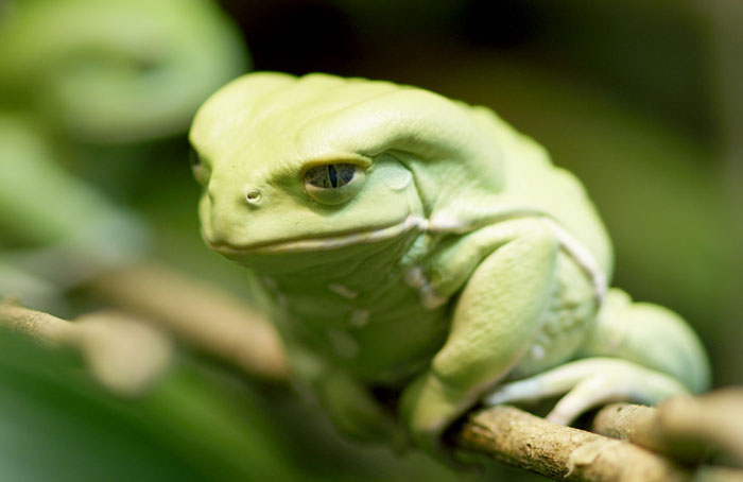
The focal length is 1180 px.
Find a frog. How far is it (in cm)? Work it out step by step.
Location: (422, 259)
Opposite edges: (193, 123), (698, 391)
Span in pixels = √((698 − 193)² + (391 − 123)²) = 572 px
Actual span ≈ 6.3 cm
Depth = focal length × actual span / span in pixels = 1180 × 6.3 / 572 = 13.0 cm
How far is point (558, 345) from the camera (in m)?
0.14
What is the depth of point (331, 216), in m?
0.12
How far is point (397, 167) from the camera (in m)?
0.12
